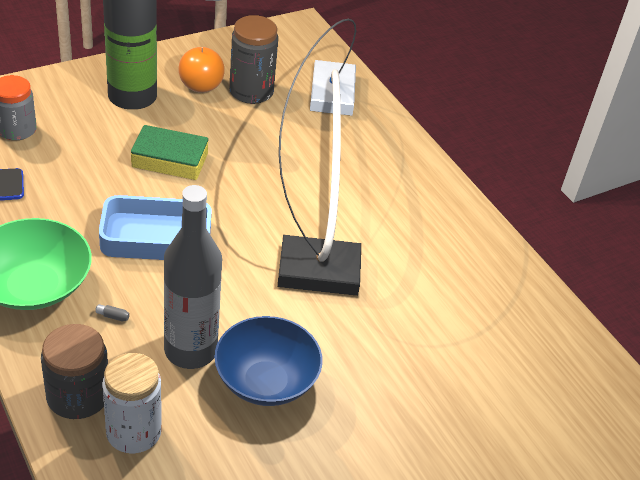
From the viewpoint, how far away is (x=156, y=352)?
1.480m

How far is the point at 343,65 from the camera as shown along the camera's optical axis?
189.7cm

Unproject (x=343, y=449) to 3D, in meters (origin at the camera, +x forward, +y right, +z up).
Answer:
(1.397, 0.031, -0.281)

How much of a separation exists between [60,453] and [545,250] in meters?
1.590

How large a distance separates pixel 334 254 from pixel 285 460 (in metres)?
0.364

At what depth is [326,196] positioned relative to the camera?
5.733ft

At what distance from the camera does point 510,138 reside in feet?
9.645

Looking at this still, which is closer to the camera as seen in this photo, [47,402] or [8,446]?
[47,402]

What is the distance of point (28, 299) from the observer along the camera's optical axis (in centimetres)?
151.9

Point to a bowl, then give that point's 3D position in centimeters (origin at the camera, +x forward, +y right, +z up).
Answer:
(40, 262), at (157.1, -42.1, -3.4)

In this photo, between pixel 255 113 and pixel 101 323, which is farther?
pixel 255 113

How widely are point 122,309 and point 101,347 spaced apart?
171 mm

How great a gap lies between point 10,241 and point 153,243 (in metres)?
0.213

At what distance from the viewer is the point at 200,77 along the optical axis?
186.0 centimetres

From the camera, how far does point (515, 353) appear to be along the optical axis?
1547 millimetres

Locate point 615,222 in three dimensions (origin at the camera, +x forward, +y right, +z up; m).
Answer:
(2.735, 0.775, 0.046)

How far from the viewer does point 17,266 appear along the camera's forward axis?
156.1 cm

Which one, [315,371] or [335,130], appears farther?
[335,130]
